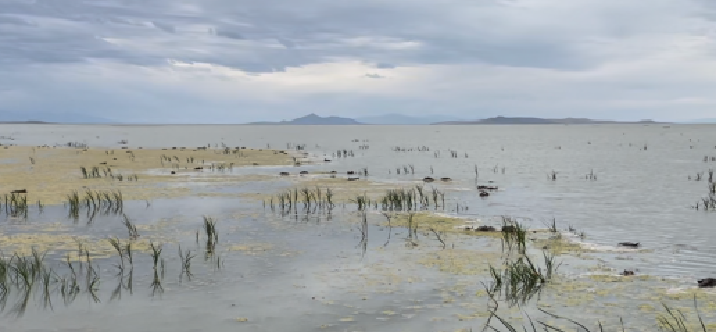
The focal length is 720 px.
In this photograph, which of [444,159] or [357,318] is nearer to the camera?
[357,318]

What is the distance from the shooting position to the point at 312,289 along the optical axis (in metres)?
8.77

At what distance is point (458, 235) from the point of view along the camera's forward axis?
41.5ft

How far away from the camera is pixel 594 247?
444 inches

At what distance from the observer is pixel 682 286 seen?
8456 millimetres

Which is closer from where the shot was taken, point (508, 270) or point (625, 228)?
point (508, 270)

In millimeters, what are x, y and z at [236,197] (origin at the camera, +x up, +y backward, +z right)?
(-838, -18699, -3111)

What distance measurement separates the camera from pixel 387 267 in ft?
32.8

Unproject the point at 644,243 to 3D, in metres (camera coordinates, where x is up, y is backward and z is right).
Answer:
(-1.29, -11.64, 4.79)

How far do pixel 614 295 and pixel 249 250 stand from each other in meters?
5.70

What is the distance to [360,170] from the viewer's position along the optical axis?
29.3 meters

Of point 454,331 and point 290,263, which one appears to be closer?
point 454,331

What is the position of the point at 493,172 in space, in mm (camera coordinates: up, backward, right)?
(-279, -28000, 5351)

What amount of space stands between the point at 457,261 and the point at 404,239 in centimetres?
214

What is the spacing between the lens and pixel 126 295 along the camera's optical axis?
338 inches

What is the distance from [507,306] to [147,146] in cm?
5035

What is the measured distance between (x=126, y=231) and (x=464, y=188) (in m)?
11.4

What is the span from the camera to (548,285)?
863 cm

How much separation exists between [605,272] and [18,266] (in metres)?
7.57

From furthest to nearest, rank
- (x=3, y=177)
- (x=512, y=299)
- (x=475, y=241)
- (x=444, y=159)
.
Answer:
(x=444, y=159), (x=3, y=177), (x=475, y=241), (x=512, y=299)

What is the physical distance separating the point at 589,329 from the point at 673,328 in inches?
29.8

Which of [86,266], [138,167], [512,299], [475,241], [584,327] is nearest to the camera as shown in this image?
[584,327]

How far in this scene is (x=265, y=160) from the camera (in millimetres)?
35138
